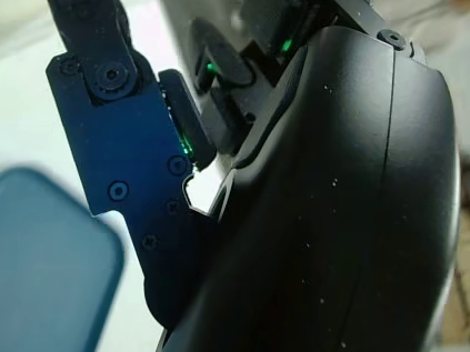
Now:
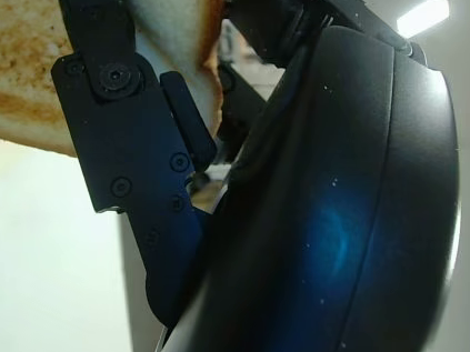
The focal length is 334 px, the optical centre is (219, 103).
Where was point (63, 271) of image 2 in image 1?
hidden
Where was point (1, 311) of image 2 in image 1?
hidden
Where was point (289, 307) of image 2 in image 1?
on the gripper
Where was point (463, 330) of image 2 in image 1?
out of view
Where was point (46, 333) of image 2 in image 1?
hidden
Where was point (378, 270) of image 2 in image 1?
on the gripper
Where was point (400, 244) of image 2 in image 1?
on the gripper
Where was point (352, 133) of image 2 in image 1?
on the gripper
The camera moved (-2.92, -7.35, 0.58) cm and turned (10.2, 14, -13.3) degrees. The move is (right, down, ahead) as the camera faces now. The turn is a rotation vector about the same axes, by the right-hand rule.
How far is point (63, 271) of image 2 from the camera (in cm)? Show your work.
In image 1: hidden, so can't triangulate
Depth by eye ≈ 41.3 cm
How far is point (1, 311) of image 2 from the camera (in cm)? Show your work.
In image 1: hidden, so can't triangulate
Depth by eye ≈ 31.3 cm
